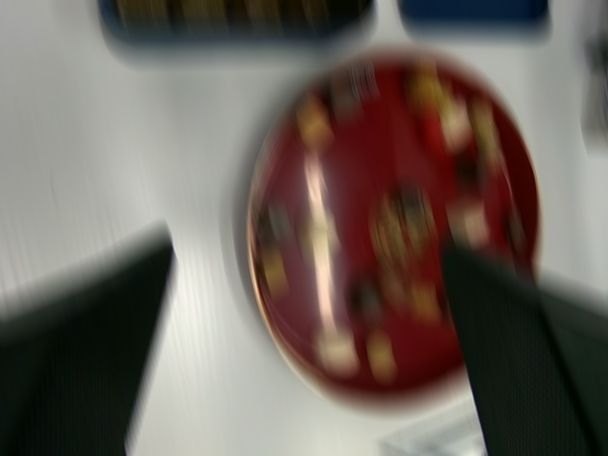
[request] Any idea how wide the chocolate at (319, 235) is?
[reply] 32mm.
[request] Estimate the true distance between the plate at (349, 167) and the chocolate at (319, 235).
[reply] 66mm.
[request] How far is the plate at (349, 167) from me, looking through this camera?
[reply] 372mm.
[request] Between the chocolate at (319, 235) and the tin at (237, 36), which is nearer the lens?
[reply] The tin.
